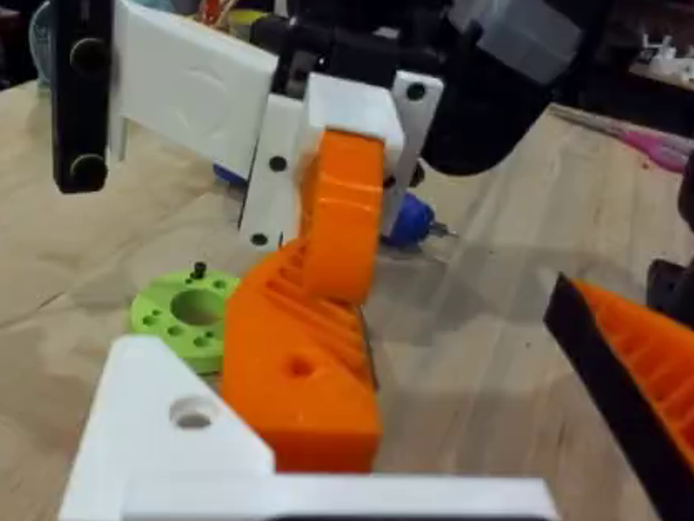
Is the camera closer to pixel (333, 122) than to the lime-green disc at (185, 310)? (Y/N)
Y
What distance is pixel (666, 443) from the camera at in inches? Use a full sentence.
Looking through the camera, pixel (666, 443) is about 5.0 in away.
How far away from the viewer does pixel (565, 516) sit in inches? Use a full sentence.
The camera sees pixel (565, 516) at a depth of 13.1 in.
